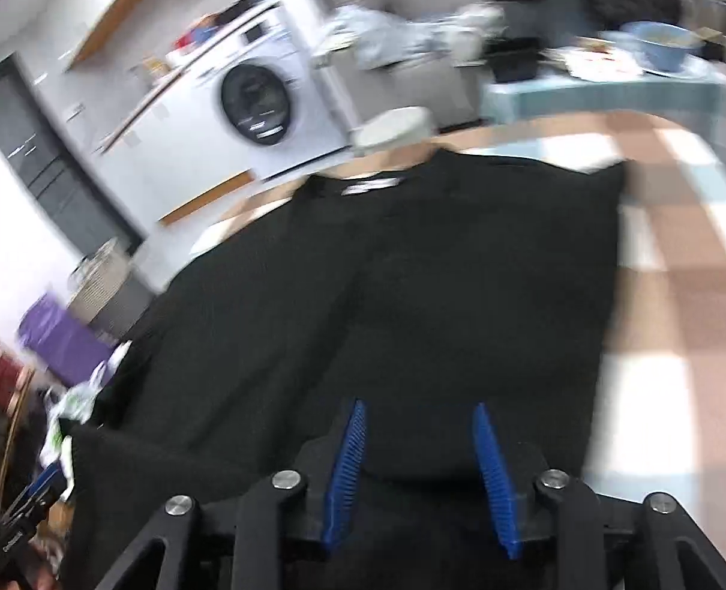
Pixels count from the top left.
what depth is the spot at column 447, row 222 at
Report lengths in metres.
Approximately 0.289 metres

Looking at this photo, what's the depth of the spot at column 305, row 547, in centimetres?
Approximately 6.2 centimetres

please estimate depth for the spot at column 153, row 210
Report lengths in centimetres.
Approximately 259.8 centimetres

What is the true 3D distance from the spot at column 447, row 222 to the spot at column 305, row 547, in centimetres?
Approximately 26.6 centimetres

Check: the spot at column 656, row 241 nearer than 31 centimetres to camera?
Yep

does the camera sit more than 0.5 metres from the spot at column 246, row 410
Nope

